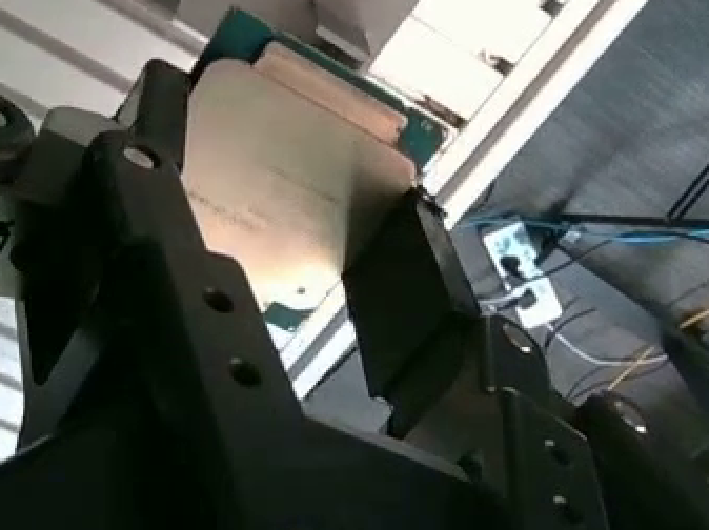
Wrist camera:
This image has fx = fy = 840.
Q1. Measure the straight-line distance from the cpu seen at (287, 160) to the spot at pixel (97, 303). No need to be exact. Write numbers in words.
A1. six centimetres

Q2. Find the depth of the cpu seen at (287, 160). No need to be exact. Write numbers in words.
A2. fourteen centimetres

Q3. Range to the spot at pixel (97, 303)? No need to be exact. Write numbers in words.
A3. nine centimetres

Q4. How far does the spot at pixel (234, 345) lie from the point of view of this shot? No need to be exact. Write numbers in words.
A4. eight centimetres

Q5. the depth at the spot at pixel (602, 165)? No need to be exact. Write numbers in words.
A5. one hundred forty-nine centimetres

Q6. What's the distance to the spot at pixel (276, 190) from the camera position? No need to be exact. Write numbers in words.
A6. fourteen centimetres

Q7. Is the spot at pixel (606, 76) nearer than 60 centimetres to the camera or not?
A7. no

